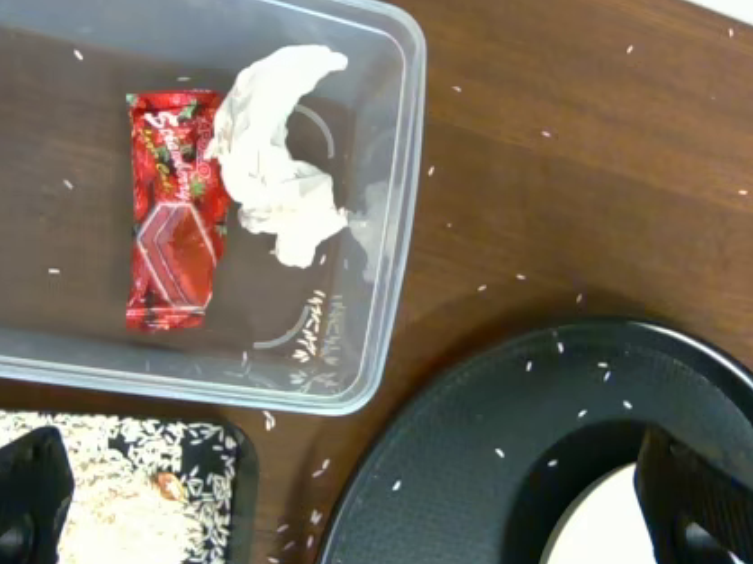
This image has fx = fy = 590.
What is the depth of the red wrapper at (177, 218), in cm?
33.0
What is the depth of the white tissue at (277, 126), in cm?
32.2
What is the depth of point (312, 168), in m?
0.337
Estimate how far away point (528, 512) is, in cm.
35.4
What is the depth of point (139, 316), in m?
0.312
